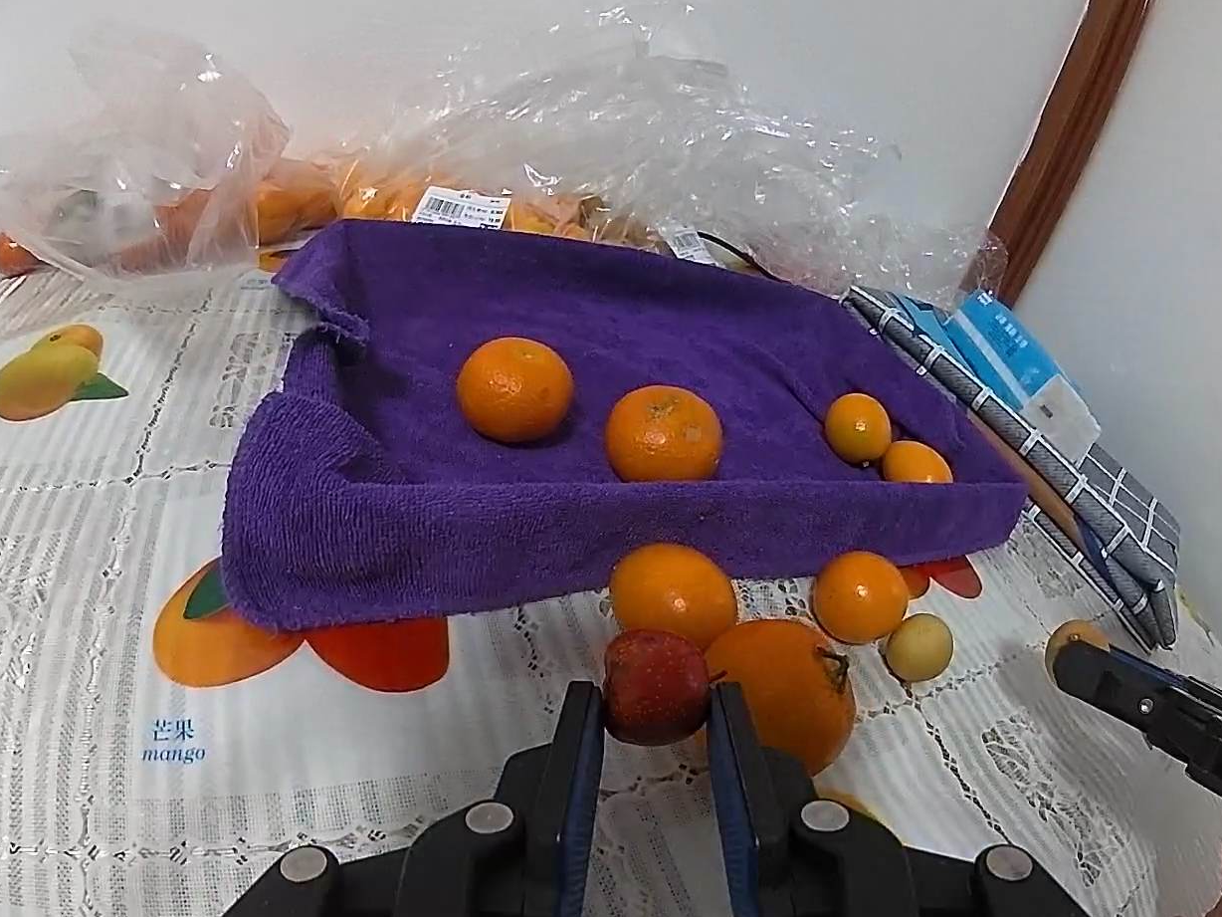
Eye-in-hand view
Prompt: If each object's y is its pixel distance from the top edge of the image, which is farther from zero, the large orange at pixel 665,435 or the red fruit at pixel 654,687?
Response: the red fruit

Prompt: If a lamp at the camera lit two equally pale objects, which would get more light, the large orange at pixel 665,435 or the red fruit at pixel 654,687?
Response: the red fruit

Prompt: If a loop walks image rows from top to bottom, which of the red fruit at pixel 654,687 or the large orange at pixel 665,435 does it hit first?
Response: the large orange

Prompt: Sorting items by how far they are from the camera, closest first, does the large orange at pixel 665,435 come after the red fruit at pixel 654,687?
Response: yes

